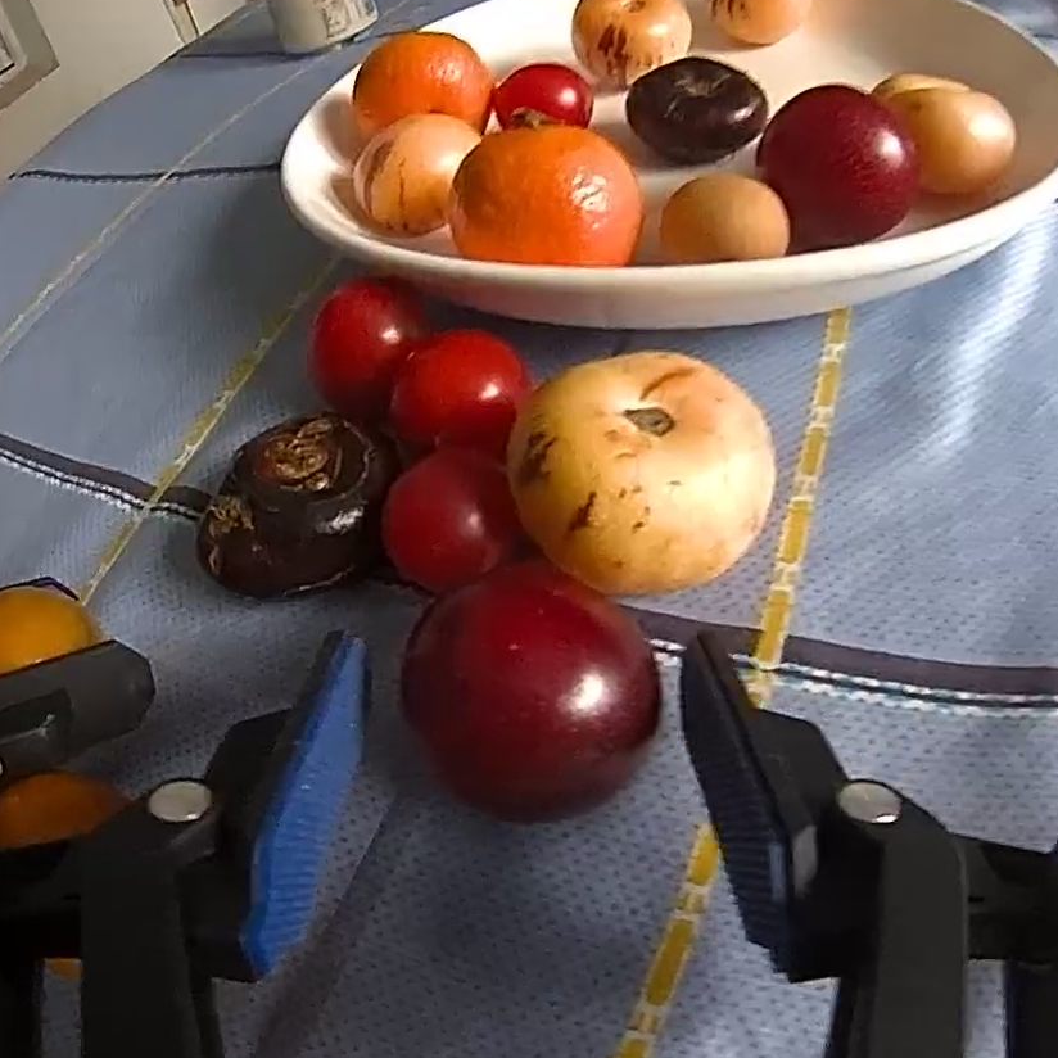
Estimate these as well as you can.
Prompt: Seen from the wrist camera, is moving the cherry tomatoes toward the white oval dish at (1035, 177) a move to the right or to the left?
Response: right

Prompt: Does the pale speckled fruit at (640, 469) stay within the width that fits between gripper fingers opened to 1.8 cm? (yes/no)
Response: no

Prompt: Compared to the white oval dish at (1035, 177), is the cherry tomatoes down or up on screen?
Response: down

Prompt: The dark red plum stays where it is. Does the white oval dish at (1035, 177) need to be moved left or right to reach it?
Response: left

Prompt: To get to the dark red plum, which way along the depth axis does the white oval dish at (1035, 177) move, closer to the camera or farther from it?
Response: closer

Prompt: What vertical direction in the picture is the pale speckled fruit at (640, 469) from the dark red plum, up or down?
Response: up

